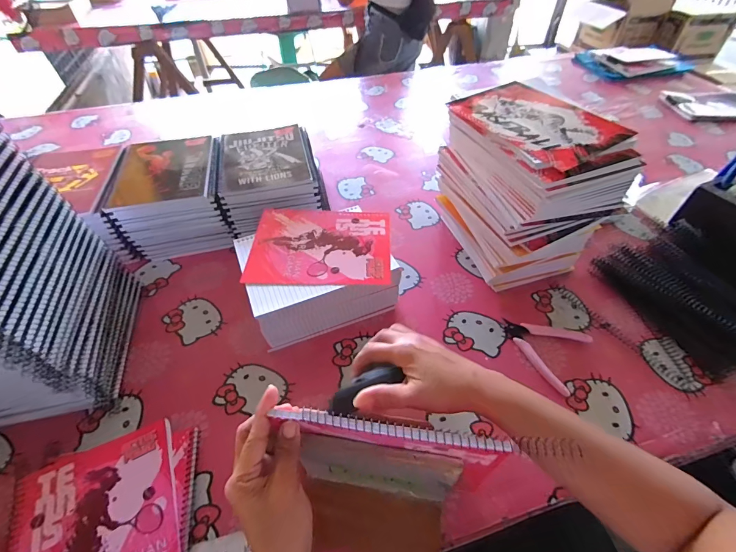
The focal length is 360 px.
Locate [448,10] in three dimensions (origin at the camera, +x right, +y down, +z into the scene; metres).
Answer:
(0.413, -1.367, 1.827)

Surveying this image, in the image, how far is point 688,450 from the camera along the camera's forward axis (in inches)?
16.29

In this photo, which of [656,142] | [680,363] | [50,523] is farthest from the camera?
[656,142]

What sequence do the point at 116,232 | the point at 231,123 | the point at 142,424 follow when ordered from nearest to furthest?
1. the point at 142,424
2. the point at 116,232
3. the point at 231,123

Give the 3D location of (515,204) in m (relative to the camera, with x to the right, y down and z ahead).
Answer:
(0.181, -0.088, 0.437)

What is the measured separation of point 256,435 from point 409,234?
1.498 ft

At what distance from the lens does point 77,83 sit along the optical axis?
2082 mm

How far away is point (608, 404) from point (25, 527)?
0.66 m

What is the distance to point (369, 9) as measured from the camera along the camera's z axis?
1.62 meters

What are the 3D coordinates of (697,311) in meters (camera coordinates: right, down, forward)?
(0.464, 0.049, 0.501)

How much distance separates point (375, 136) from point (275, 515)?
0.84m

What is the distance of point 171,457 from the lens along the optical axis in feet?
1.30

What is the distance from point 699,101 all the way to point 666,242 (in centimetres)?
71.0

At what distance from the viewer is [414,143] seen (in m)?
0.88

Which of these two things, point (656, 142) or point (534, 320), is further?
point (656, 142)

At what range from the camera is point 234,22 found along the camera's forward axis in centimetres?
168.0

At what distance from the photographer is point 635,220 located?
67.1cm

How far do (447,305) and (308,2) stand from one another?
1892 millimetres

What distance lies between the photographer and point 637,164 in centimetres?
42.2

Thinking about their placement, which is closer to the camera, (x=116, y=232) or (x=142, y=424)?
(x=142, y=424)

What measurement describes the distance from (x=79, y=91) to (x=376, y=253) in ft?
8.17

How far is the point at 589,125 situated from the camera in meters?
0.45
